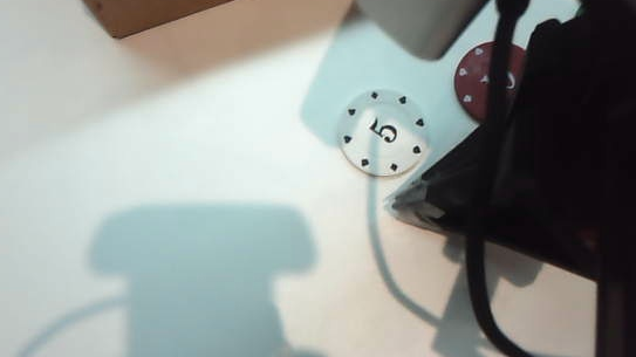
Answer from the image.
Can you estimate how wide the white chip near (383,125) actually is? 38 mm
Give me the depth of the red chip near (472,73). 236 mm
